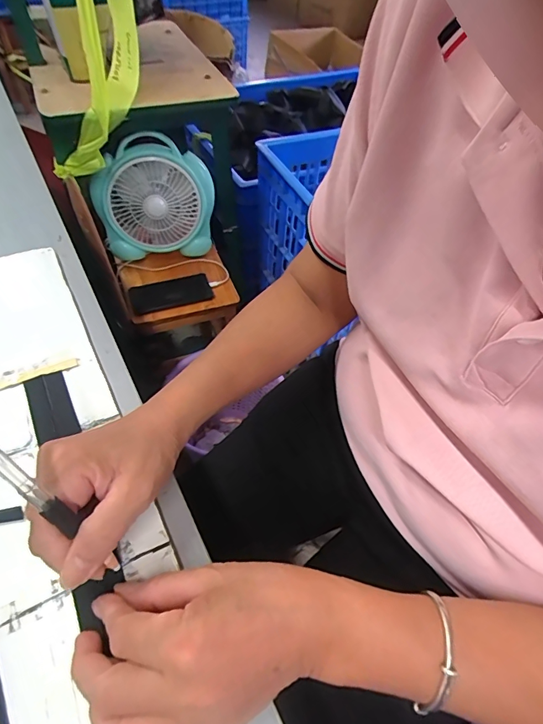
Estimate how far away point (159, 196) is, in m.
0.847
